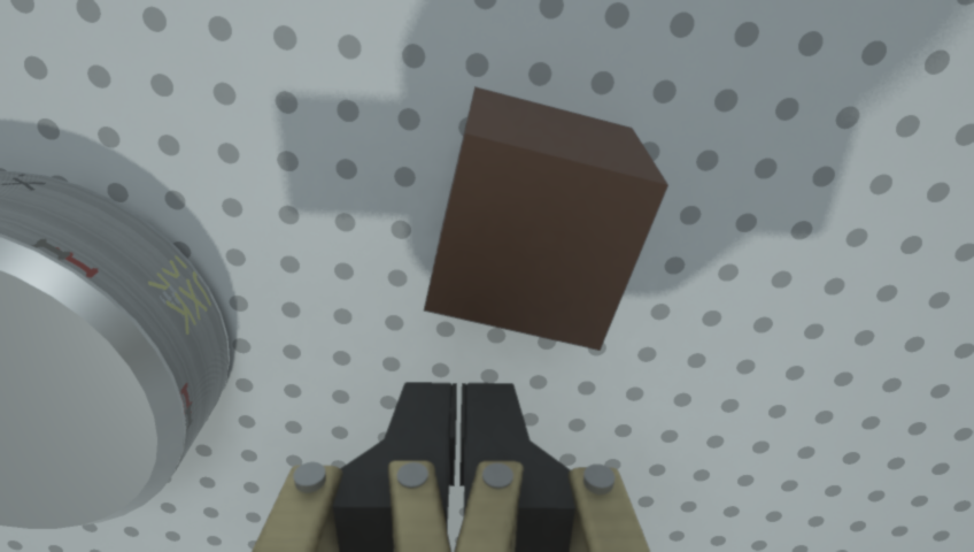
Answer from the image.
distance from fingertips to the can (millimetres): 76
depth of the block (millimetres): 111
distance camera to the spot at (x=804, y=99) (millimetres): 135
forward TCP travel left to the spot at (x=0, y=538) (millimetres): 50
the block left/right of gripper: right
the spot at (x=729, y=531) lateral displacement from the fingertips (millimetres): 83 right
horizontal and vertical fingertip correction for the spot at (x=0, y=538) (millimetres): 156 left and 100 down
